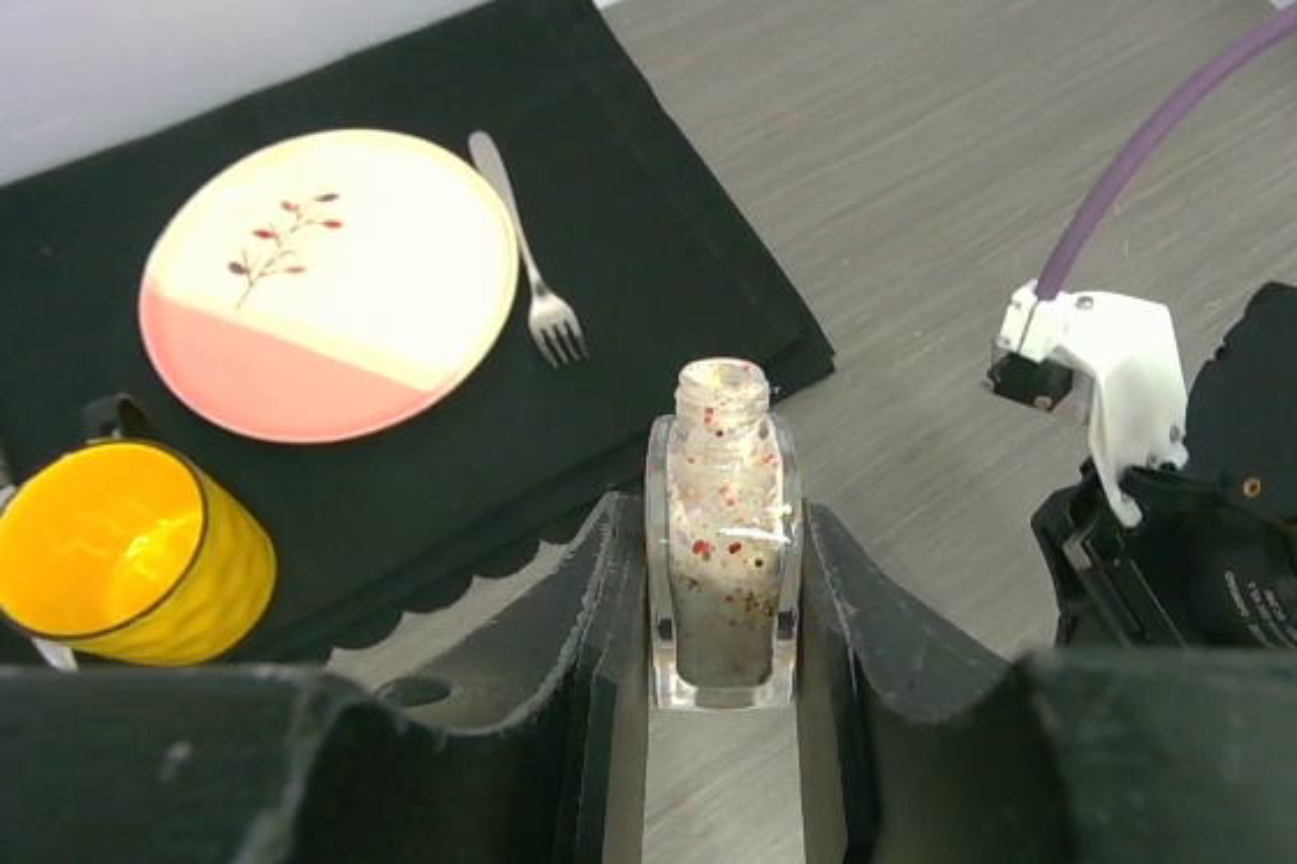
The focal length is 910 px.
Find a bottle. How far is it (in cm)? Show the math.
Location: (723, 501)
Opposite edges: (723, 360), (723, 707)
Size in the image = 707 - 360 = 347 px
Physical size ≈ 4.7 cm
Distance from the camera = focal length * physical size / size in the image = 910 * 4.7 / 347 = 12.3 cm
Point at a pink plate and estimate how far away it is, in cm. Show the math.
Location: (327, 290)
Opposite edges: (142, 334), (515, 240)
Size in the image = sqrt((515 - 142)^2 + (334 - 240)^2) = 385 px
Physical size ≈ 20.8 cm
Distance from the camera = focal length * physical size / size in the image = 910 * 20.8 / 385 = 49.2 cm
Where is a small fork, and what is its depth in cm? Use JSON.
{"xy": [559, 337], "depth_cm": 51.6}
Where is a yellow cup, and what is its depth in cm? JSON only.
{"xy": [130, 559], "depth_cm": 43.8}
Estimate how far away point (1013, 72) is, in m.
0.637
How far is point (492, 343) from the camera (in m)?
0.507
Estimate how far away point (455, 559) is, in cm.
46.2
